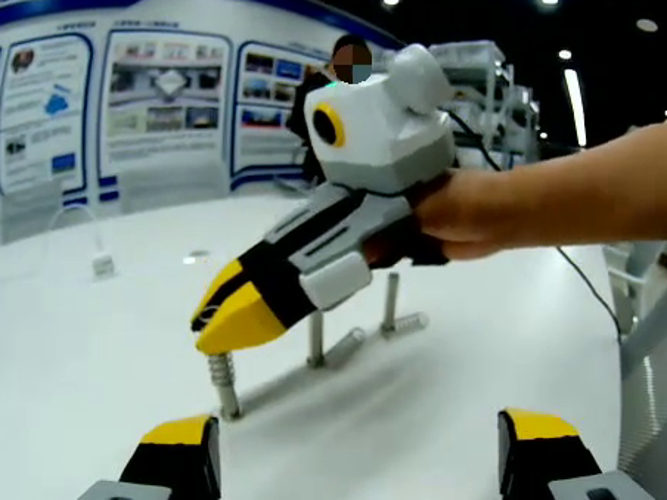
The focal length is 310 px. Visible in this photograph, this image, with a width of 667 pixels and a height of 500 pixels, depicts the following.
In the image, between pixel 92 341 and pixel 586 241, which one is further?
pixel 92 341

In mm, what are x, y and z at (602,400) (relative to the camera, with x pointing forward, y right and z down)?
(171, 232, 126)

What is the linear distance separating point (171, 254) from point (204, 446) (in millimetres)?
483

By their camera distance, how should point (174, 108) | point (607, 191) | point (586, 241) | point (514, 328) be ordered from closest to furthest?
point (607, 191) < point (586, 241) < point (514, 328) < point (174, 108)

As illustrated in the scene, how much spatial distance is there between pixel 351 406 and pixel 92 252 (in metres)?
0.580

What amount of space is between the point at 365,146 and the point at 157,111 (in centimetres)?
214.4

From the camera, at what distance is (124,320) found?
28.1 centimetres

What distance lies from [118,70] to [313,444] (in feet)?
7.386

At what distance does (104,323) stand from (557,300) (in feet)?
1.930

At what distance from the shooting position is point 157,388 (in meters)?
0.197

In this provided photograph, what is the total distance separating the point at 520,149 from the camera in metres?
2.809

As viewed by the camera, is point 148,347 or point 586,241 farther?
point 148,347

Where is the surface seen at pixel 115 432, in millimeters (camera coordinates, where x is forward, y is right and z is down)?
(147, -151, 119)

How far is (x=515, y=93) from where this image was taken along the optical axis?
2555mm

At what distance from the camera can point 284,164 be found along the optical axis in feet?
8.270

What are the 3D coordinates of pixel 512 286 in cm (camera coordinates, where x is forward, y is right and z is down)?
(41.6, 27.0, 5.3)

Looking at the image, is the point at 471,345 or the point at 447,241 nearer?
the point at 447,241

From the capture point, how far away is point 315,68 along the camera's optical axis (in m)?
2.453

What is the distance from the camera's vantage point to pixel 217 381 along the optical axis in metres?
0.170

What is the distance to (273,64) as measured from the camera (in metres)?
2.175

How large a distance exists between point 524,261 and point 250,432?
1.911ft

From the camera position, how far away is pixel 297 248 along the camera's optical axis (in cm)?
18.8

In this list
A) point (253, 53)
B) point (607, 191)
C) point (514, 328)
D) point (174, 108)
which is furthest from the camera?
point (253, 53)
